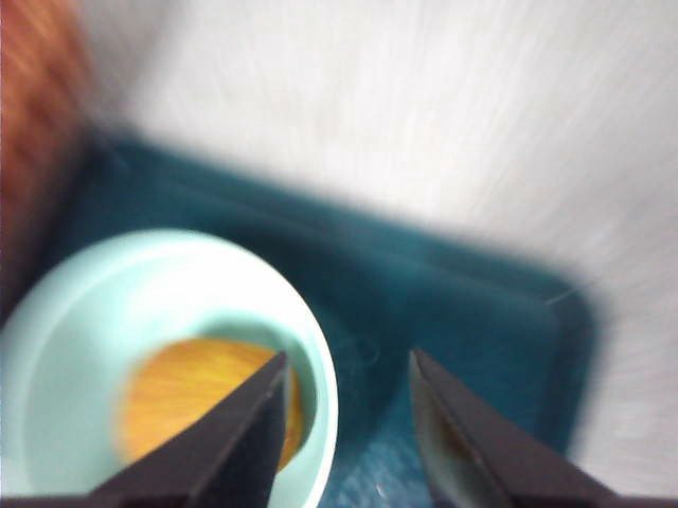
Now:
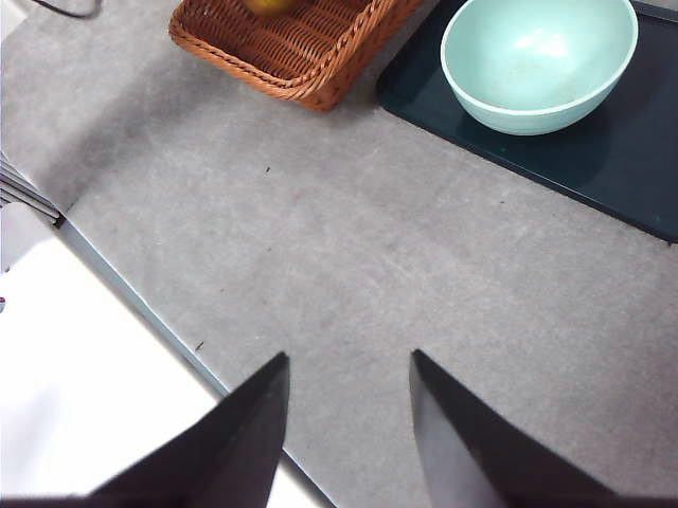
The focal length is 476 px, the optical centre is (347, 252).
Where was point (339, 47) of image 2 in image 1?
out of view
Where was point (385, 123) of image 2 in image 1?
out of view
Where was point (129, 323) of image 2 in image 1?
out of view
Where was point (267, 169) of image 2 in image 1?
out of view
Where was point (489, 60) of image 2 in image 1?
[124, 359]
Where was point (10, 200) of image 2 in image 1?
out of view
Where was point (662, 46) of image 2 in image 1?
[392, 272]
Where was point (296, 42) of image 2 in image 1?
out of view
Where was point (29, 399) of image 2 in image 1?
out of view
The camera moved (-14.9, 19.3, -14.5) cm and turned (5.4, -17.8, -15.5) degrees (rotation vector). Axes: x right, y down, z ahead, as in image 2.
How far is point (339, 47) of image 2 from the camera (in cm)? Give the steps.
Same point in image 1: out of view, so can't triangulate
Depth by eye ≈ 35.6 cm
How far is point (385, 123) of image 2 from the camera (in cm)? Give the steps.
Same point in image 1: out of view, so can't triangulate
Depth by eye ≈ 39.5 cm
